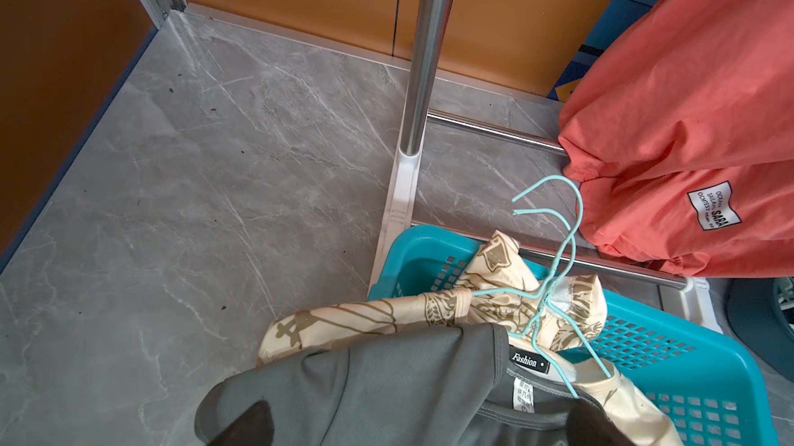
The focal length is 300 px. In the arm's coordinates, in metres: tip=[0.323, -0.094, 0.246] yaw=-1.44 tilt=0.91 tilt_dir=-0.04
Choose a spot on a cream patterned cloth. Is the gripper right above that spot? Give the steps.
Cream patterned cloth: pixel (505, 269)
Where the gripper would land: (386, 402)
Gap right in the image ≈ 0.093 m
Gap up in the image ≈ 0.091 m
Image right, in the arm's axes = (cos(yaw), sin(yaw)) = (cos(-1.44), sin(-1.44)) = (0.130, -0.991)
Image up, in the arm's axes = (-sin(yaw), cos(yaw)) = (0.991, 0.130)
Move = gap right × image right + gap up × image up = 0.093 × (0.130, -0.991) + 0.091 × (0.991, 0.130) = (0.102, -0.080) m
Goal = tip + move = (0.323, -0.094) + (0.102, -0.080) = (0.425, -0.174) m
Distance to move = √(0.102² + (-0.080)²) = 0.130 m
Lined up (within 0.02 m)? 0.130 ≥ 0.02, so no
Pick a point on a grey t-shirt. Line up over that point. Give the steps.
Grey t-shirt: pixel (397, 424)
Where the gripper would land: (386, 402)
Gap right in the image ≈ 0.008 m
Gap up in the image ≈ -0.012 m
Image right, in the arm's axes = (cos(yaw), sin(yaw)) = (cos(-1.44), sin(-1.44)) = (0.130, -0.991)
Image up, in the arm's axes = (-sin(yaw), cos(yaw)) = (0.991, 0.130)
Move = gap right × image right + gap up × image up = 0.008 × (0.130, -0.991) + (-0.012) × (0.991, 0.130) = (-0.011, -0.009) m
Goal = tip + move = (0.323, -0.094) + (-0.011, -0.009) = (0.312, -0.103) m
Distance to move = √((-0.011)² + (-0.009)²) = 0.014 m
Already lined up (within 0.02 m)? 0.014 < 0.02, so yes
